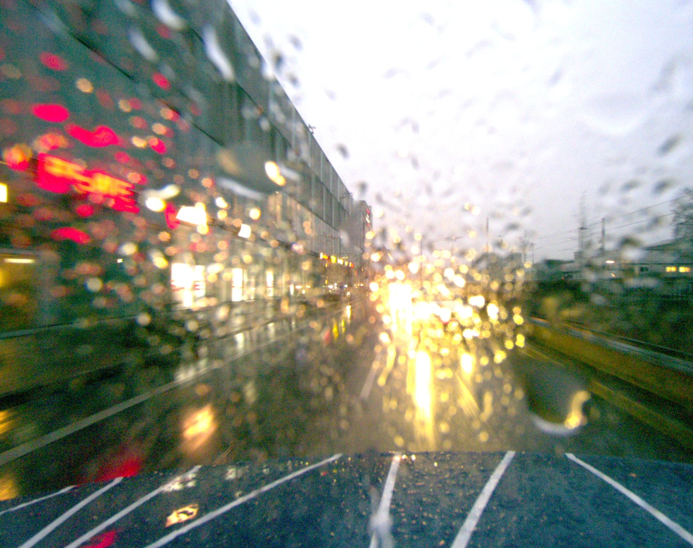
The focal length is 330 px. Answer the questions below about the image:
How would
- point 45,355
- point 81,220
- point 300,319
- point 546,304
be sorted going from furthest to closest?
1. point 300,319
2. point 81,220
3. point 45,355
4. point 546,304

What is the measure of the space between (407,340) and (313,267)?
28564mm

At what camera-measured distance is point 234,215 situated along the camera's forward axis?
21.3m

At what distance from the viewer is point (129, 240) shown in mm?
13950

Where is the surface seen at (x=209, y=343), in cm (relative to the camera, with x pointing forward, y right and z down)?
(1054, -390, 205)

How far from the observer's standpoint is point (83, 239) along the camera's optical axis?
12491 mm

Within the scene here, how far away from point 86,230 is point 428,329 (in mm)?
11638

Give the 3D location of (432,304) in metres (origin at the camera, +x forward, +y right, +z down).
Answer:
(10.51, 2.85, 1.00)

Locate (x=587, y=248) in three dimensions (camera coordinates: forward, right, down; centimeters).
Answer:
(1702, 1367, -146)

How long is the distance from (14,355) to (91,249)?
4.82 metres

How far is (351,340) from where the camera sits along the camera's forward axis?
384 inches

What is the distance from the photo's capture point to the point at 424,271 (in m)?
10.1

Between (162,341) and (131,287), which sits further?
(131,287)

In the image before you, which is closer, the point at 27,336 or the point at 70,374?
the point at 70,374

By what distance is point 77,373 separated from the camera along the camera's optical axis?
23.3 feet

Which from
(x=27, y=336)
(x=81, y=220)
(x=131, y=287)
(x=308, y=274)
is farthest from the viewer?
(x=308, y=274)

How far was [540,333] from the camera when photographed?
6.56m

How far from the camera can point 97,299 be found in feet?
41.8

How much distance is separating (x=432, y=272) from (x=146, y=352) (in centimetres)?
796

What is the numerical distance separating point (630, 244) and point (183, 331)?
44.5m

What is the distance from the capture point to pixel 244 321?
1373 cm

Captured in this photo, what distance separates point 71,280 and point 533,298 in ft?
45.0
